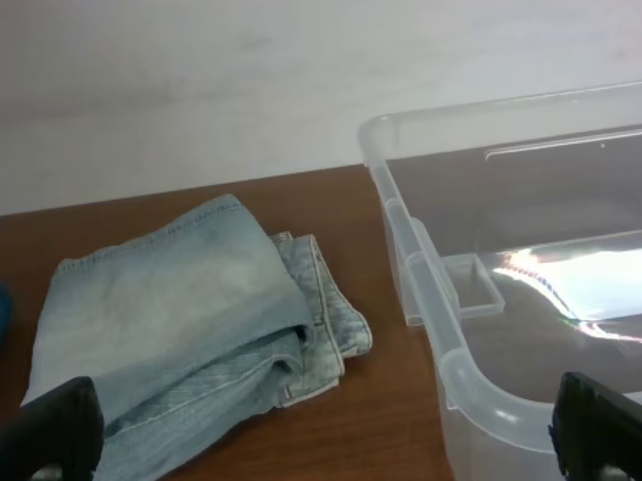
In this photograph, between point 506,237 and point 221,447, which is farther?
point 506,237

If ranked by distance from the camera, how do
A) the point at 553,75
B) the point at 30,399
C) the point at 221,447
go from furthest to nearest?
the point at 553,75 → the point at 30,399 → the point at 221,447

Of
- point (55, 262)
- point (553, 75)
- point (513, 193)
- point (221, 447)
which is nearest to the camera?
point (221, 447)

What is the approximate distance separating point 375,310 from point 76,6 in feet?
1.539

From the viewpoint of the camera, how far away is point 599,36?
21.94 inches

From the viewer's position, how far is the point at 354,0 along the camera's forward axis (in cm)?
52.6

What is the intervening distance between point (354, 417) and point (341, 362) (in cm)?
3.4

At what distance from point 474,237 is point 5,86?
0.560m

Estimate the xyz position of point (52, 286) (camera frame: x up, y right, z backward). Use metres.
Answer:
(-0.039, -0.229, -0.402)

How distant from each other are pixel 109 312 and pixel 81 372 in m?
0.059

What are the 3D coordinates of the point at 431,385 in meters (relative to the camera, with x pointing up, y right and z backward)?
(-0.094, 0.072, -0.302)

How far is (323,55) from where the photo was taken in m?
0.555

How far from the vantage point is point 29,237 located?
0.563 metres

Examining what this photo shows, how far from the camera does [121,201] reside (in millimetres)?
620

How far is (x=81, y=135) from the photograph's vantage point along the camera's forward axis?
588 millimetres

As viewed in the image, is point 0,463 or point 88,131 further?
point 88,131

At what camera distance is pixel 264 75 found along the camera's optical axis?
1.846 ft

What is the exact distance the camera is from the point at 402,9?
0.533 metres

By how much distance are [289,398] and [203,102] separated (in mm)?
413

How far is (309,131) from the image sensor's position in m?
0.601

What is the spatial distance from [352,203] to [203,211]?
0.175m

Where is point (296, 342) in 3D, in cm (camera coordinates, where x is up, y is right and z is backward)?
(-6.0, -1.4, -27.6)

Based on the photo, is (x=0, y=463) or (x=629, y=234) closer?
(x=0, y=463)
